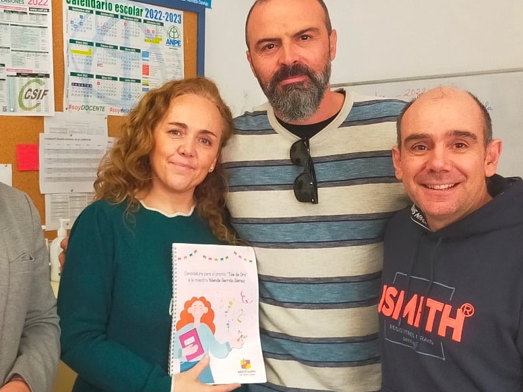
In the real world, the longest dimension of the spiral-bound booklet is about 0.26 m.
The camera is separated from the striped polo shirt @ (319, 256) by 1.72 m.
From the viewpoint of this photo, the spiral-bound booklet is 1.69 m away.
